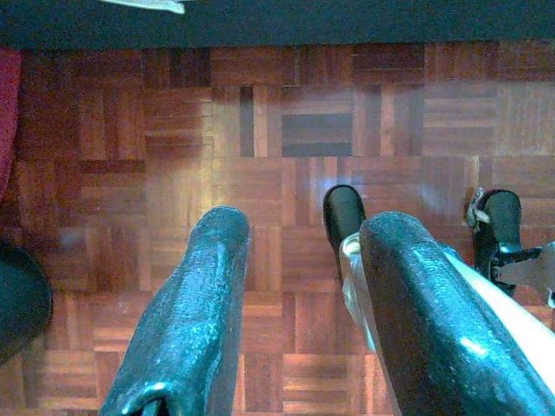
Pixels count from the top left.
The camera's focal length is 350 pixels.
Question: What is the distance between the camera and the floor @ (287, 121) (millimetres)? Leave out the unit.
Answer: 654

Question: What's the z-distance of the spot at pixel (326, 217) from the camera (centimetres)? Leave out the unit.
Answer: 64.9

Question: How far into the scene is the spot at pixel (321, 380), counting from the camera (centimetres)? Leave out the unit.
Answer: 71.6

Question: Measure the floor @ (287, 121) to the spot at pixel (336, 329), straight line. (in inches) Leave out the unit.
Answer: 16.4

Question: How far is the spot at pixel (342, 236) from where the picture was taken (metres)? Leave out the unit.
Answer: 0.599

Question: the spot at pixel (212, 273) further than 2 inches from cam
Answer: yep

